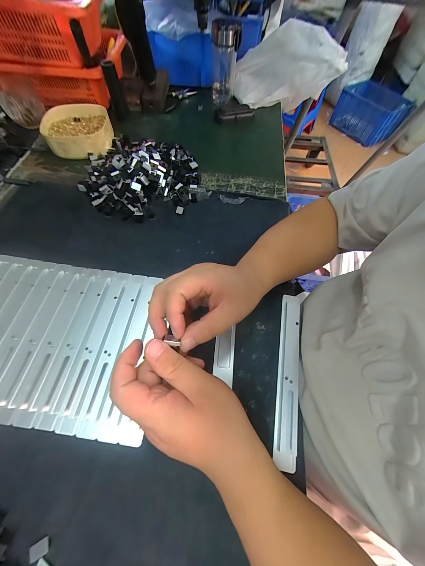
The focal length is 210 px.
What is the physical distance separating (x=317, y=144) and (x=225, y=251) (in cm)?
173.0

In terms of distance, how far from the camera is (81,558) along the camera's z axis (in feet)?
0.677

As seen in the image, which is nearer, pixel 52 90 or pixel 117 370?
pixel 117 370

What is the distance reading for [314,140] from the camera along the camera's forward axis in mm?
1589

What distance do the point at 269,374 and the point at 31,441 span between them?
29.4 cm

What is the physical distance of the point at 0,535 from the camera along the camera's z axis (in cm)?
20.8

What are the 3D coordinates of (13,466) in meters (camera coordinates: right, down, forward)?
(-0.219, 0.204, 0.235)

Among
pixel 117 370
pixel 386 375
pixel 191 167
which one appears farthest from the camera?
pixel 191 167

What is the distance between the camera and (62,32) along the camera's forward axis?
0.438 metres

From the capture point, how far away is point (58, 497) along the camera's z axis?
0.735ft

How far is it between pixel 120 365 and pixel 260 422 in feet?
0.616

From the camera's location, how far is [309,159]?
157.1 centimetres

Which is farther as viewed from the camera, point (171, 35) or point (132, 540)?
point (171, 35)

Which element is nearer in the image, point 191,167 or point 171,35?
point 191,167

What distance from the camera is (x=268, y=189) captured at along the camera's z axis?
18.46 inches

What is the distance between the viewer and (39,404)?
0.258m

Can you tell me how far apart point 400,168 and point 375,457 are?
32.3 cm

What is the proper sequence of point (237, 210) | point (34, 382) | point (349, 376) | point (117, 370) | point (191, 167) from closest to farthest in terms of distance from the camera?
point (117, 370) → point (349, 376) → point (34, 382) → point (237, 210) → point (191, 167)

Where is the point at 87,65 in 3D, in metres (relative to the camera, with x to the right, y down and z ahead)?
(-0.294, -0.511, 0.499)

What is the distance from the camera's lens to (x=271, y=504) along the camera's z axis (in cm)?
16.2

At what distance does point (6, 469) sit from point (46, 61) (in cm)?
76.7

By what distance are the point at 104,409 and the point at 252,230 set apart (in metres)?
0.352

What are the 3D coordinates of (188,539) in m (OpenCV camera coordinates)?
(-0.024, 0.257, 0.213)
